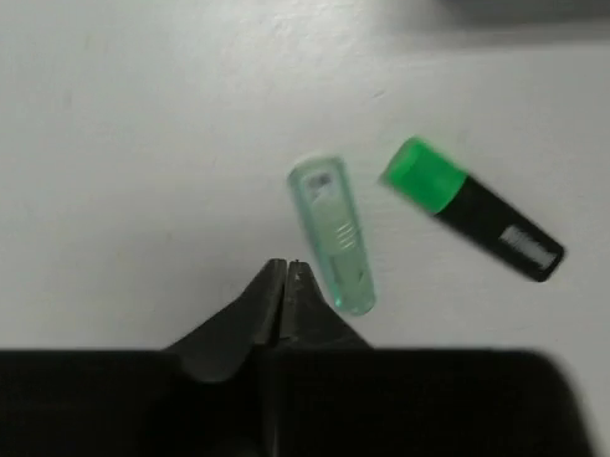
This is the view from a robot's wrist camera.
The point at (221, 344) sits 84 millimeters from the camera.
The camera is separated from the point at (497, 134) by 249 millimeters.
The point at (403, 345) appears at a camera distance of 271 millimeters.
